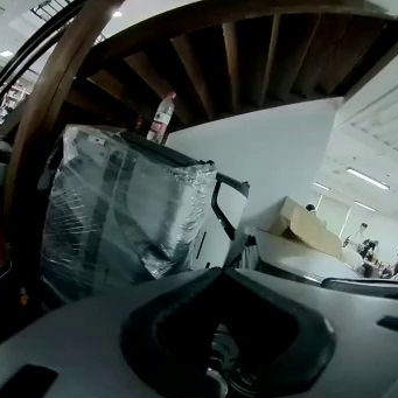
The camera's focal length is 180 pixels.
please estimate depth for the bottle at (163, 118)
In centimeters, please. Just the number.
67.4

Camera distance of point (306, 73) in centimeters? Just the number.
116.4

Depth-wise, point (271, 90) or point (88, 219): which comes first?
point (88, 219)

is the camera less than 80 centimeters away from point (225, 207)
No.

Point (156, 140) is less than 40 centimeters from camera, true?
No.

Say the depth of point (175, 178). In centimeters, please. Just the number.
59.4

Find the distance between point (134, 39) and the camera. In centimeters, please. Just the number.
68.0

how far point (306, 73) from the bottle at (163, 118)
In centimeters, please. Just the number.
142.5

